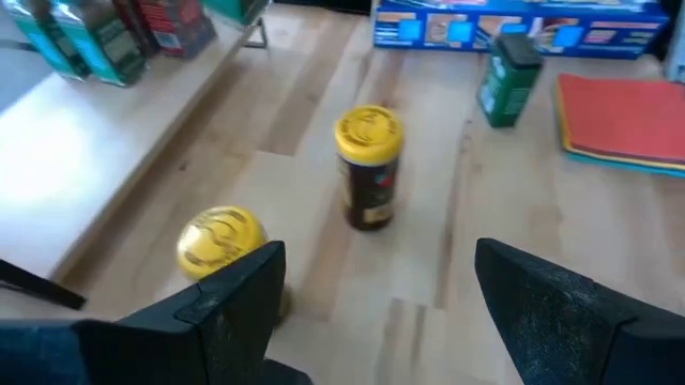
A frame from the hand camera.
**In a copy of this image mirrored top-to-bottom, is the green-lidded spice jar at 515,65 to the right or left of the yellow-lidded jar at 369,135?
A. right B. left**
A

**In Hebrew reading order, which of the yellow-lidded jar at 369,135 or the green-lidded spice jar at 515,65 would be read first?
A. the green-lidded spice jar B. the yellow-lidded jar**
A

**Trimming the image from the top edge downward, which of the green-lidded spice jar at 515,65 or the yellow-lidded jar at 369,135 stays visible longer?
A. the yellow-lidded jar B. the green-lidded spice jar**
A

